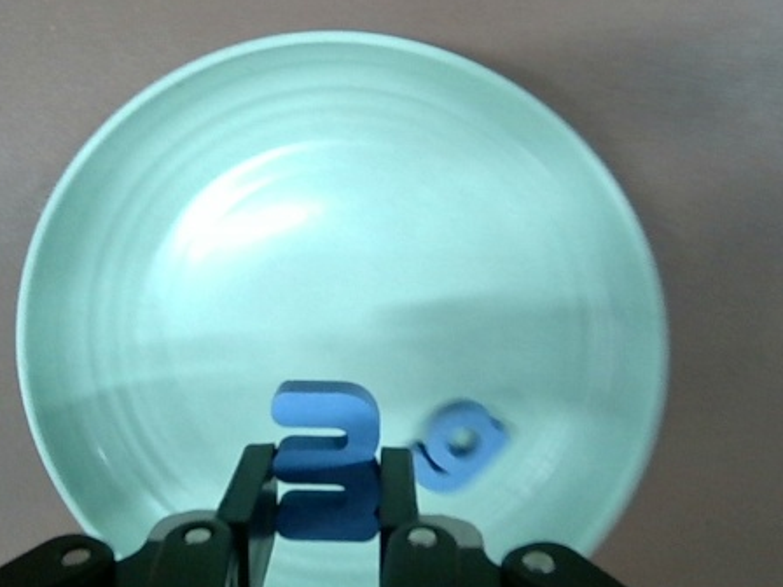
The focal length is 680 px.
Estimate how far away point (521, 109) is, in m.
0.19
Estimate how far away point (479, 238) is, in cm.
22.2
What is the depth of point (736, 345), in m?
0.23
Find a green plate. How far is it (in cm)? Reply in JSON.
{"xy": [315, 207], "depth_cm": 22.3}
